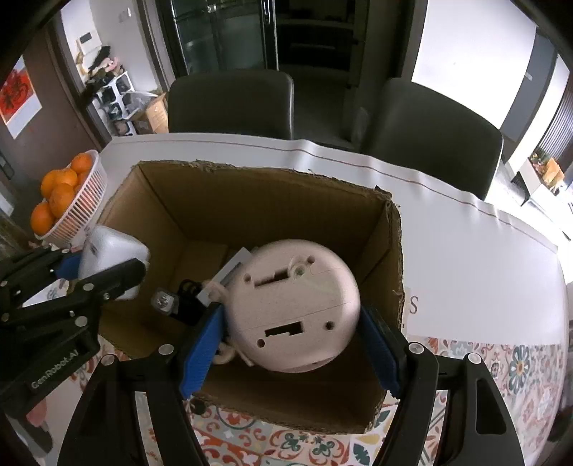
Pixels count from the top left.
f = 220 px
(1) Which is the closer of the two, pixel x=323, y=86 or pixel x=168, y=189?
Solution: pixel x=168, y=189
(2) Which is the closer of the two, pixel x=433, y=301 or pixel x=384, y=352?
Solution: pixel x=384, y=352
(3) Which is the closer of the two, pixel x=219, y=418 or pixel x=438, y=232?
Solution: pixel x=219, y=418
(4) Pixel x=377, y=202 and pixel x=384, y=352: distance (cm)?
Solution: 10.5
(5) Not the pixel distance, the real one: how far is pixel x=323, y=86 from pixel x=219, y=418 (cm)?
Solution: 267.8
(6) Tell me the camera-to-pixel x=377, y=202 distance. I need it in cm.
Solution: 14.5
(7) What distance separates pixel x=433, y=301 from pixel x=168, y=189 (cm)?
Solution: 35.0
